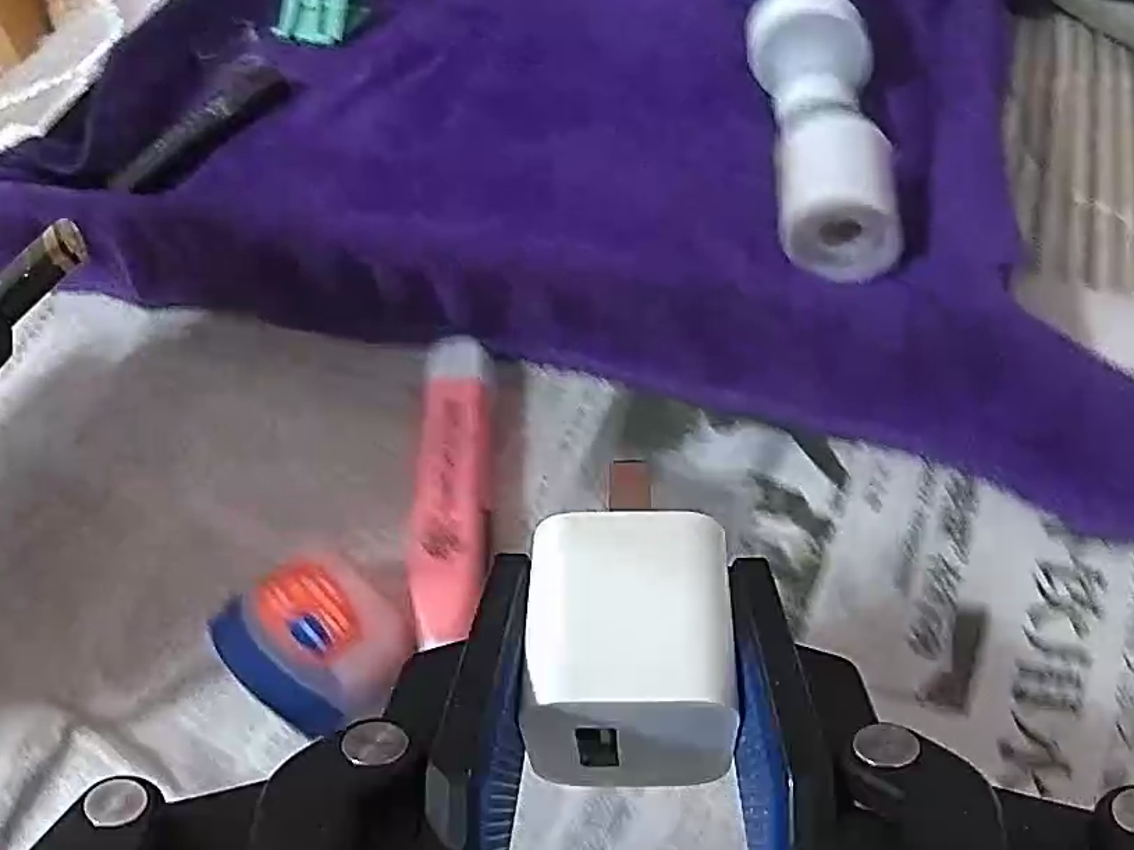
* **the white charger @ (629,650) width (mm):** 24
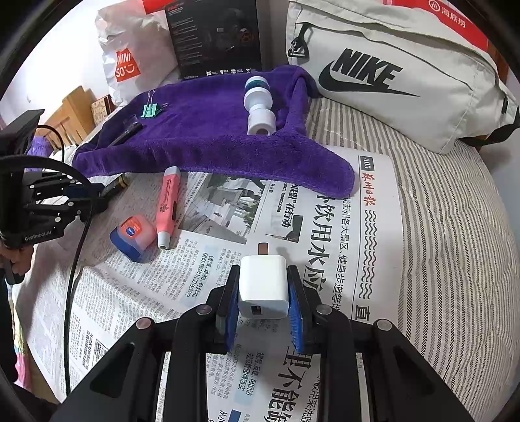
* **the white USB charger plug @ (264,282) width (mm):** 25
